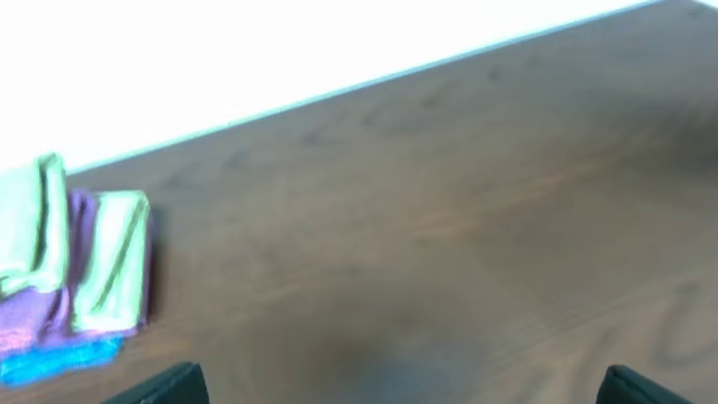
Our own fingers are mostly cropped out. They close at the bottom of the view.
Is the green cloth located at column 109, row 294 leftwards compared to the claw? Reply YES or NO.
YES

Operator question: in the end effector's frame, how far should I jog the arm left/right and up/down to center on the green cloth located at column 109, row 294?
26.6 cm left, 14.7 cm down

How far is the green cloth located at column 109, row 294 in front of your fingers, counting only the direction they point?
25.3 cm

